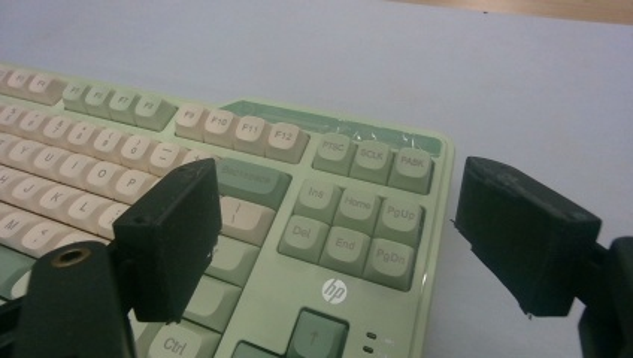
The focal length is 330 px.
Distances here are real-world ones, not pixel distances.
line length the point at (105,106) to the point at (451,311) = 21.7 centimetres
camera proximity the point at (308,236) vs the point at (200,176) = the point at (200,176)
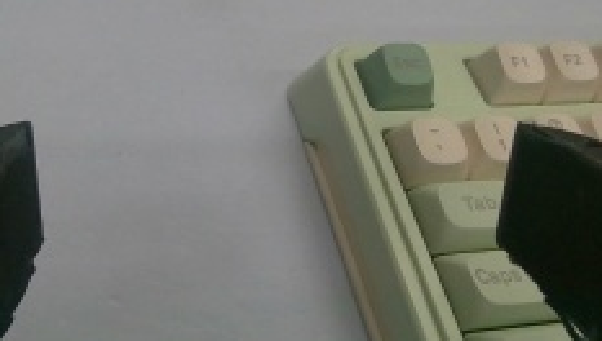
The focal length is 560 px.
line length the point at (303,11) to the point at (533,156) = 16.2 centimetres
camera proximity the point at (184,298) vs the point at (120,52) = the point at (184,298)
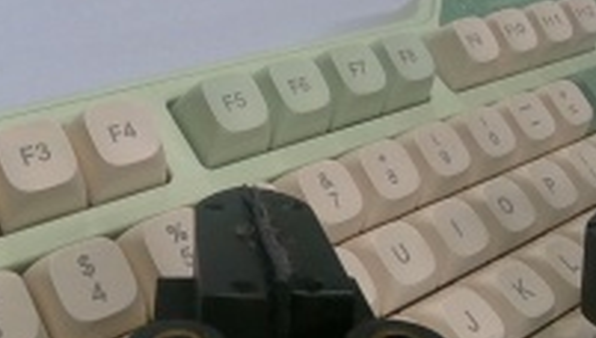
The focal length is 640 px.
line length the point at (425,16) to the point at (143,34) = 8.8 centimetres
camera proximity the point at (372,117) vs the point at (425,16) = the point at (372,117)
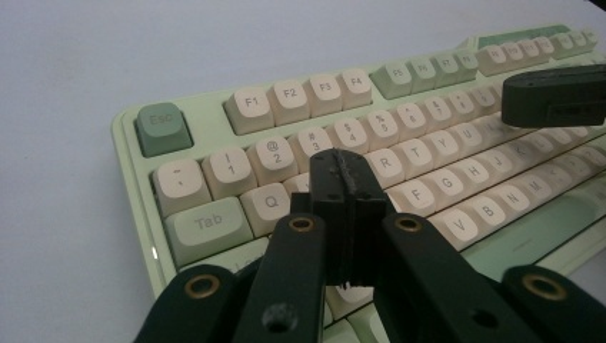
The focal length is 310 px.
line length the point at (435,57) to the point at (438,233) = 14.6 centimetres
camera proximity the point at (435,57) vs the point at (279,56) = the point at (435,57)
